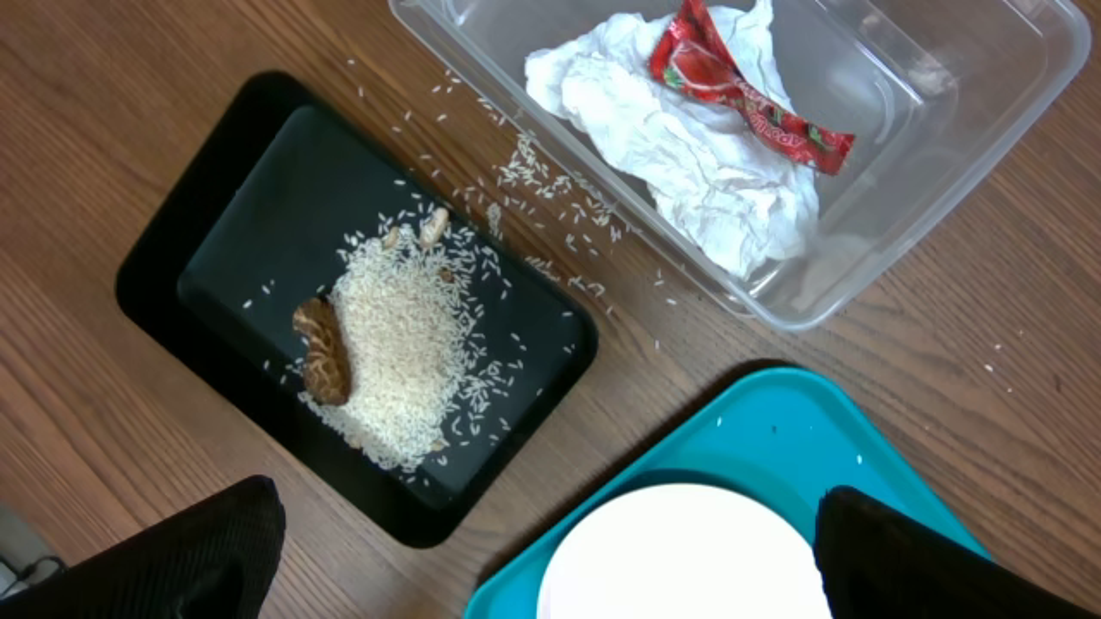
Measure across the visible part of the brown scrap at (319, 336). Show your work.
Actual size ≈ 6.9 cm
Edges: (312, 300), (333, 404)
Size in pixels = √((333 − 312)² + (404 − 300)²) = 106 px
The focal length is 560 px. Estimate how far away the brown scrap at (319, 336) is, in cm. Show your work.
Distance from the camera = focal length × actual size / size in pixels = 560 × 6.9 / 106 = 36.5 cm
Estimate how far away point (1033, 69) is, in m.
0.248
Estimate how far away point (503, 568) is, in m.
0.378
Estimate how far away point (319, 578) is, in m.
0.390
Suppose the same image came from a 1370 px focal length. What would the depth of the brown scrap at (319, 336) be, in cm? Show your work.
Distance from the camera = focal length × actual size / size in pixels = 1370 × 6.9 / 106 = 89.2 cm
